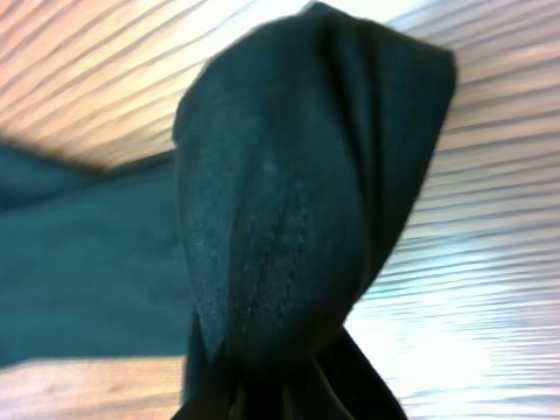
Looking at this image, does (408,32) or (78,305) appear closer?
(408,32)

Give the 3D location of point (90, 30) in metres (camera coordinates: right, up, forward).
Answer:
(-0.095, 0.090, 0.183)

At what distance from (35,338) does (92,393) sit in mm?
66

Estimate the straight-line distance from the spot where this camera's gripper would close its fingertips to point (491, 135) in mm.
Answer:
127

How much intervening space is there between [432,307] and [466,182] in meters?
0.067

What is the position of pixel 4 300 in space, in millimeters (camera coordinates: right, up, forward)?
(-214, -70, 282)

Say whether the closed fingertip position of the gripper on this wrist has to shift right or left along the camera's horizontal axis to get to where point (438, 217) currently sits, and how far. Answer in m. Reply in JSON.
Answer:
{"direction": "right", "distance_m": 0.076}

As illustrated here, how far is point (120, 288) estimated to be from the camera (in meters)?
0.243

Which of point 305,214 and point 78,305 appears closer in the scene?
point 305,214

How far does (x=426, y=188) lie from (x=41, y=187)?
22.1 centimetres

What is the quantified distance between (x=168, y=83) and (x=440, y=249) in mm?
153

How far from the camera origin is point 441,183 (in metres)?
0.169

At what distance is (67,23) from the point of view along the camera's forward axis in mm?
185

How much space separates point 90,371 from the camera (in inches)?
11.65

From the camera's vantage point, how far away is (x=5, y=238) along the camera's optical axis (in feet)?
0.822

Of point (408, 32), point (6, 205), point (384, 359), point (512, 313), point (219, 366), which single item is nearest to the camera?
point (219, 366)

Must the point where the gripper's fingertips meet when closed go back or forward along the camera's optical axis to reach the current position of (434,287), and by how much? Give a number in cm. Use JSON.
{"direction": "forward", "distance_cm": 9.5}

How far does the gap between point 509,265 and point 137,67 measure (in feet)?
0.656

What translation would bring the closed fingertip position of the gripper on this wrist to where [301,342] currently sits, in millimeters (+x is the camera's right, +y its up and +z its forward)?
(9, 7, -16)

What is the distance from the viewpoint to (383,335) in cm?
20.9

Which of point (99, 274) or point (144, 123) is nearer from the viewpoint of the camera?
point (144, 123)

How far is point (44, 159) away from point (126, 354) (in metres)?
0.148

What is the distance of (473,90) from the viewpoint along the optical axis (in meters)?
0.151

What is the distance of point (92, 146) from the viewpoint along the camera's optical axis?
211 millimetres

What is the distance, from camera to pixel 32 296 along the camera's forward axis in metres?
0.272

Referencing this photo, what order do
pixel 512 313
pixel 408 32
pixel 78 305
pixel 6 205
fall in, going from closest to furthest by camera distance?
pixel 408 32 < pixel 512 313 < pixel 6 205 < pixel 78 305

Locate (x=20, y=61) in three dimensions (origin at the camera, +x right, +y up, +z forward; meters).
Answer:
(-0.144, 0.083, 0.201)
